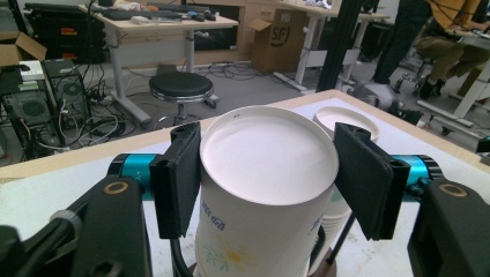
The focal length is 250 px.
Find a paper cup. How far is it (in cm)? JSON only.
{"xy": [269, 158], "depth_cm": 9.2}
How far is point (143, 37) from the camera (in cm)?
174.7
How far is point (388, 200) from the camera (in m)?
0.070
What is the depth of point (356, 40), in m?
2.710
